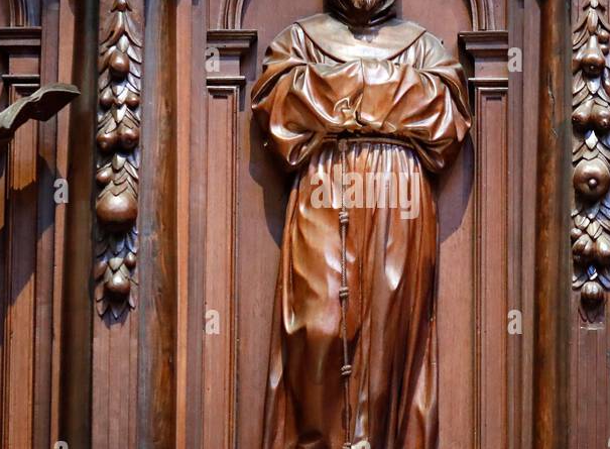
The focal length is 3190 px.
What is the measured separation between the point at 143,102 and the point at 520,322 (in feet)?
6.95

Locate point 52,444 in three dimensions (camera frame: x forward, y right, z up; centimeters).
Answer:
(1543, -122, -106)

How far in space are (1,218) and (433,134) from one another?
216cm

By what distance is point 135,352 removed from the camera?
15.3 metres

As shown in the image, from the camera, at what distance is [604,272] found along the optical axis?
15334 mm

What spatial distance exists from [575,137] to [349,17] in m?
1.28

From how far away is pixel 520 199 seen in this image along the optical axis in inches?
614

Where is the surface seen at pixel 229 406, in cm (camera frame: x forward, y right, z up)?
(1548, -37, -88)

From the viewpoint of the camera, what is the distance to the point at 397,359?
50.3 feet

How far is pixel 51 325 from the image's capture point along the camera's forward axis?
1555 centimetres

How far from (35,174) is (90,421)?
1.31 meters

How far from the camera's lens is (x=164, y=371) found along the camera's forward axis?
15.3 meters

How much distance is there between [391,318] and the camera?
15.3 meters

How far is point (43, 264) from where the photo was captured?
15620 millimetres

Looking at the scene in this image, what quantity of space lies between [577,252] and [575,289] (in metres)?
0.18

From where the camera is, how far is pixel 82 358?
15.3 m

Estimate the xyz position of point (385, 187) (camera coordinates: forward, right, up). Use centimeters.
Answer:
(1539, 39, 18)

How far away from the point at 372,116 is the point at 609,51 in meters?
1.20
